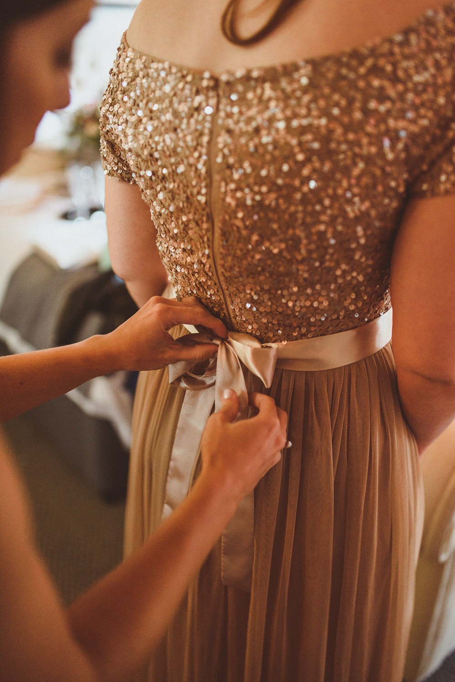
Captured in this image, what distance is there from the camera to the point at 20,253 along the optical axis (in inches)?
91.7

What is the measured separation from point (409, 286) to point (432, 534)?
748 millimetres

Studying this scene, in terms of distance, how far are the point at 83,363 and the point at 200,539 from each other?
36cm

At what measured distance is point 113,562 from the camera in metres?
1.73

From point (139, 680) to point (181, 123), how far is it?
1.04m

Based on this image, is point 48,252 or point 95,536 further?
point 48,252

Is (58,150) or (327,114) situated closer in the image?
(327,114)

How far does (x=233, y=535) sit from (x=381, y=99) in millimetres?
633

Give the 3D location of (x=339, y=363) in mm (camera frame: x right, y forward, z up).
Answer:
(165, 766, -33)

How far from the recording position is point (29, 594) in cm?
42

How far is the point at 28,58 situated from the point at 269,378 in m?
0.46

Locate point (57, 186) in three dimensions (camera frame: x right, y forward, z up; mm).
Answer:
(-1027, 3119, 931)

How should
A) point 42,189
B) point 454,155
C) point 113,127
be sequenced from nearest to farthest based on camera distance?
point 454,155, point 113,127, point 42,189

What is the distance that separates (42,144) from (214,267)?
3.32 meters

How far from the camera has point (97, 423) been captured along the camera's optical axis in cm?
189

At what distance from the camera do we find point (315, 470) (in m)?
0.78

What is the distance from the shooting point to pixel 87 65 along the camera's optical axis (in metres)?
3.41

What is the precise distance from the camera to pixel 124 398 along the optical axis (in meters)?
1.86

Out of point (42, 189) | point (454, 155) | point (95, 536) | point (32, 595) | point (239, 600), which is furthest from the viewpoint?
point (42, 189)

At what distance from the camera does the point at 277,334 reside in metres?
0.73

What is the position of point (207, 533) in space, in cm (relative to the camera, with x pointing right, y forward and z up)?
(-2, 55, -21)

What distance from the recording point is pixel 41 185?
311 centimetres

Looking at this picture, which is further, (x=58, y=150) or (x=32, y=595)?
(x=58, y=150)
